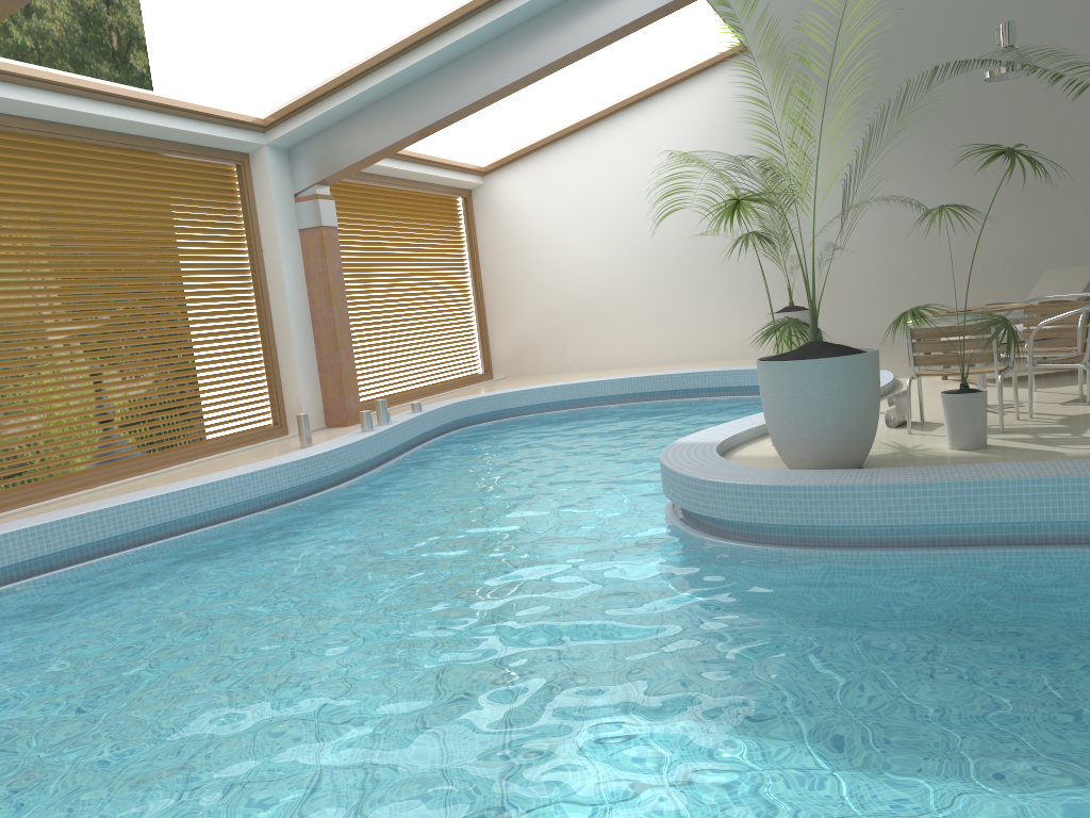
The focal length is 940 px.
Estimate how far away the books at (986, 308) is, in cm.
653.8
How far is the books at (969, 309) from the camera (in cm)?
657.7
